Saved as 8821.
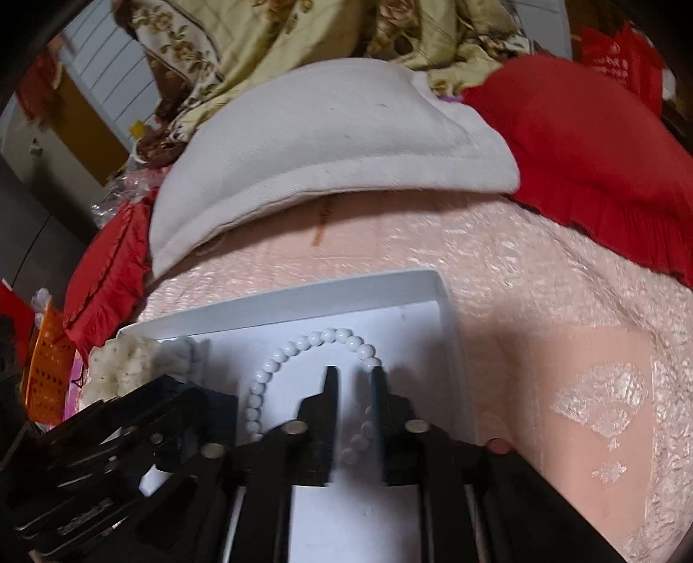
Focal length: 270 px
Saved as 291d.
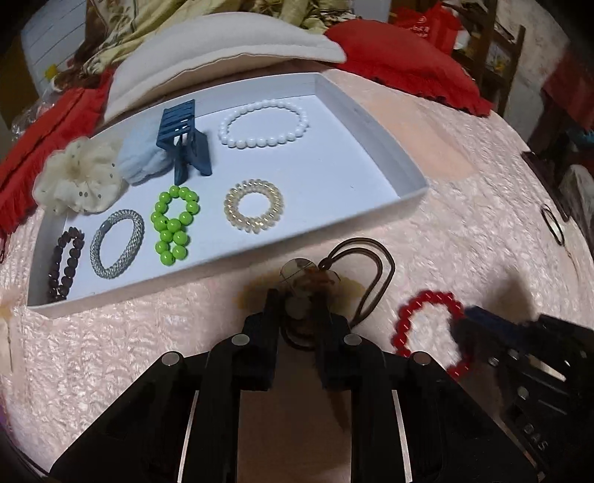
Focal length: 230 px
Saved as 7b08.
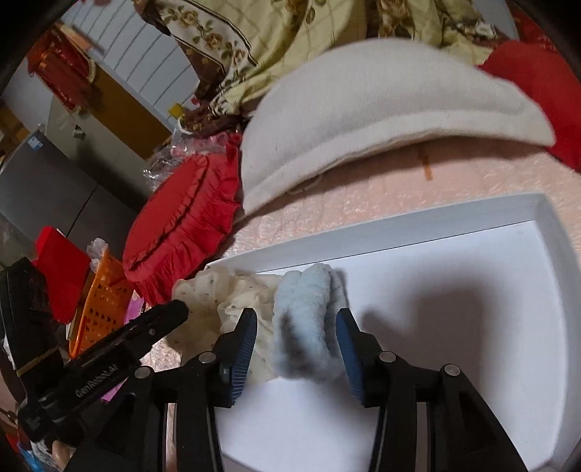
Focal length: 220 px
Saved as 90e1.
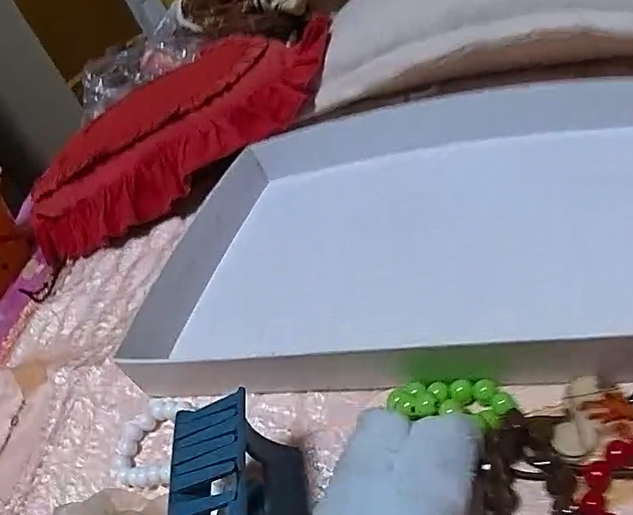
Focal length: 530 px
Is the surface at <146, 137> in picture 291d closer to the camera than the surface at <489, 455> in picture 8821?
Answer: nope
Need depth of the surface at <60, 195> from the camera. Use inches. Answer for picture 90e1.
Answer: 19.3
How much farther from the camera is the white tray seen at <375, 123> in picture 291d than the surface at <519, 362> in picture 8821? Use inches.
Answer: 1.8
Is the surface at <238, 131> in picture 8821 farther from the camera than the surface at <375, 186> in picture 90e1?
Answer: nope
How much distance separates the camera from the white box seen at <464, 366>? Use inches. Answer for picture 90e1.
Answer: 7.0
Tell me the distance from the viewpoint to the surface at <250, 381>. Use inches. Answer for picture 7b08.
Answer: 6.7
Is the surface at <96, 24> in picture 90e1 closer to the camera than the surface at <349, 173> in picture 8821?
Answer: nope
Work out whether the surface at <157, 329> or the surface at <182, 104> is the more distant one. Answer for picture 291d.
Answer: surface at <182, 104>
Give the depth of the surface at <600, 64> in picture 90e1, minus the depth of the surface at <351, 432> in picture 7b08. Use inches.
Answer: 10.5
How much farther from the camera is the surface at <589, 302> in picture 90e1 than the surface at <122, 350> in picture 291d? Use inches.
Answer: 3.5
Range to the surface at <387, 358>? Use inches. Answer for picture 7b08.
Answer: 3.0
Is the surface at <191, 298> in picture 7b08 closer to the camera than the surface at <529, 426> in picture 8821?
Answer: nope
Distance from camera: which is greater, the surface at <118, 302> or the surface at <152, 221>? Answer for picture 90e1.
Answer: surface at <152, 221>
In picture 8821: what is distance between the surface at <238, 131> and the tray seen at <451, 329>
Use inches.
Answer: 9.3
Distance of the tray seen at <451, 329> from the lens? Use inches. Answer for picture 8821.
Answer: 5.0
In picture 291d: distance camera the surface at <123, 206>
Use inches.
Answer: 6.3
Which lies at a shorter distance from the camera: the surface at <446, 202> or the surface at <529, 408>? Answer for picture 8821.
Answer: surface at <529, 408>
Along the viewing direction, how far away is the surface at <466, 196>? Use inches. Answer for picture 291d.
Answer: 6.8
